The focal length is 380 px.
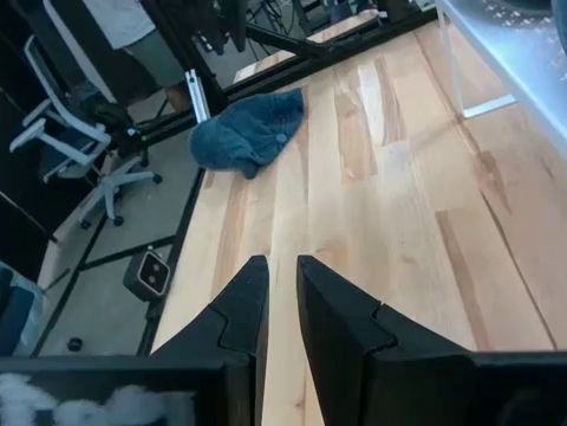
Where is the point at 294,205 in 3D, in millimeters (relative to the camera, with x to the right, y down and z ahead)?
(13, -10, 483)

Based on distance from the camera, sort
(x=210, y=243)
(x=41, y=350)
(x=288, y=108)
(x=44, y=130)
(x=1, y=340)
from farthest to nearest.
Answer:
(x=44, y=130), (x=41, y=350), (x=1, y=340), (x=288, y=108), (x=210, y=243)

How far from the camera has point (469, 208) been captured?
368mm

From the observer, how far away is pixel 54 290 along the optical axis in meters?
2.431

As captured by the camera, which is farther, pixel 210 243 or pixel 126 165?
pixel 126 165

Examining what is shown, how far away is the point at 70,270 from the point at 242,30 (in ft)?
8.521

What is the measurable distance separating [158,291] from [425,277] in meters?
0.301

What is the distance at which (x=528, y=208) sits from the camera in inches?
13.46

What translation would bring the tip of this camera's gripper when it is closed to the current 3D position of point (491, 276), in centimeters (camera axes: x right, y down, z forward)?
(16.2, 3.2, 20.7)

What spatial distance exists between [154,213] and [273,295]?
2.268 metres

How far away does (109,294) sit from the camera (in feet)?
6.938

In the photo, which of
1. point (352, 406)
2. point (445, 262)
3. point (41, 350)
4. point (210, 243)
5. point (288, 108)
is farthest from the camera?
point (41, 350)

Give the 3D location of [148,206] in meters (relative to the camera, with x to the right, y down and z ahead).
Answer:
(-0.945, -0.046, 2.615)

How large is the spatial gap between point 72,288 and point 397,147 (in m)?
2.454

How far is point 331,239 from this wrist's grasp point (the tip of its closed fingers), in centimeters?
31.3

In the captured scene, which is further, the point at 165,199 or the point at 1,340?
the point at 165,199

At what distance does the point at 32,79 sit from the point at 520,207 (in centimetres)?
341.5

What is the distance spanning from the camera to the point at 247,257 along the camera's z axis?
1.506ft

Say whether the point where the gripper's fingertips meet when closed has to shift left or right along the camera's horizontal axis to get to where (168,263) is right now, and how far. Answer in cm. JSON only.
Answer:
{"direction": "left", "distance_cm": 15.9}

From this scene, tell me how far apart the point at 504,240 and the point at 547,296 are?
0.185 feet

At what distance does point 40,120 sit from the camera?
7.753 ft

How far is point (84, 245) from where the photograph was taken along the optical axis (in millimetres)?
2675

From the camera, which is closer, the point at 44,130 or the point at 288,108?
the point at 288,108

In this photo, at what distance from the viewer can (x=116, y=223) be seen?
2.646m

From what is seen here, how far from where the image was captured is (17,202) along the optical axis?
2.724 m

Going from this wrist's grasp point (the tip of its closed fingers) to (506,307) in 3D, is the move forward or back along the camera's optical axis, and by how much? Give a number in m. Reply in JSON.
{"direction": "forward", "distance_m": 0.186}

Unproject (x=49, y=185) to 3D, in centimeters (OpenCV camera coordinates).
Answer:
(-187.7, -22.2, 292.1)
